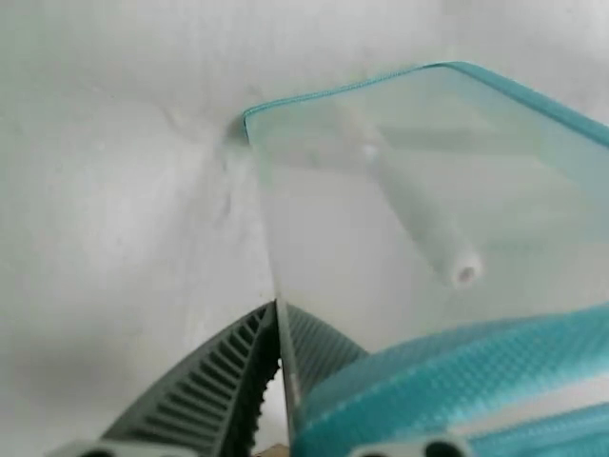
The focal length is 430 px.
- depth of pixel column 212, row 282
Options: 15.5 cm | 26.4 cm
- 26.4 cm
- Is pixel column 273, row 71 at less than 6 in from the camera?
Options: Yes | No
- No
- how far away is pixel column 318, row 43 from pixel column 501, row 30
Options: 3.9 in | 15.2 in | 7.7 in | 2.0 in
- 3.9 in
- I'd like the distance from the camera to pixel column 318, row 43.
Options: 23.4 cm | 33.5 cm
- 23.4 cm
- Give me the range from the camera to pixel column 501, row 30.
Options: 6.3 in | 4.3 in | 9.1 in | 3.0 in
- 9.1 in
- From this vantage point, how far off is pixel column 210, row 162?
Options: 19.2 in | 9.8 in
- 9.8 in
